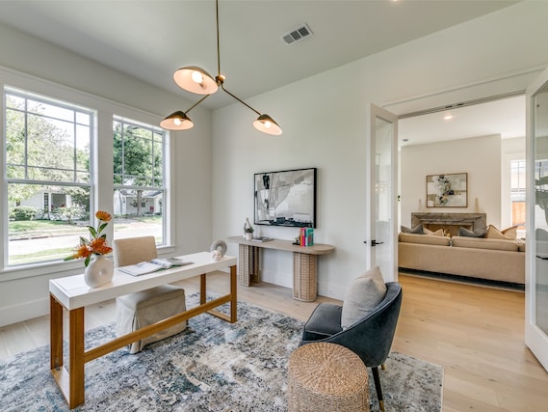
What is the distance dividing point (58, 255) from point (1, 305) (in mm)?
685

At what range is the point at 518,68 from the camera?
2.28 metres

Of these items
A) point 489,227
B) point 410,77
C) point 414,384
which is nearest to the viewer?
point 414,384

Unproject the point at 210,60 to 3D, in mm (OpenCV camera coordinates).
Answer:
(-846, -1959, 3312)

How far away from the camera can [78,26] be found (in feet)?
9.04

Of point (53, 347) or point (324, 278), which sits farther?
point (324, 278)

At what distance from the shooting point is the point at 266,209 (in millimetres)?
4208

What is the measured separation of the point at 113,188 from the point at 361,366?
12.6 feet

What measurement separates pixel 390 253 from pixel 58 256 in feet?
13.8

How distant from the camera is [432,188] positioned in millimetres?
6941

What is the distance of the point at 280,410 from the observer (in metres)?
1.58

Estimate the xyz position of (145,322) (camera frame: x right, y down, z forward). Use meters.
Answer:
(-1.15, 1.06, 2.26)

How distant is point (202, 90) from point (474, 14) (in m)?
2.83

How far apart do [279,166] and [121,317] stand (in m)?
2.87

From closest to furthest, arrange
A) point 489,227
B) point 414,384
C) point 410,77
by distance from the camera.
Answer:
point 414,384
point 410,77
point 489,227

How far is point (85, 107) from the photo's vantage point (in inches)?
133

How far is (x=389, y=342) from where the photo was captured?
5.10ft

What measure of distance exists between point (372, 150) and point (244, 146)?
8.53 ft

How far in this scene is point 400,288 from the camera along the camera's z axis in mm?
1581

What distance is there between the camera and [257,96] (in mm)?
4335

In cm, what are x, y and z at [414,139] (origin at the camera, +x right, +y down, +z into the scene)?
(390, -184, 657)

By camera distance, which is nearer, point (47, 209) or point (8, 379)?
point (8, 379)

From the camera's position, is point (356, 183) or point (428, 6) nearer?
point (428, 6)
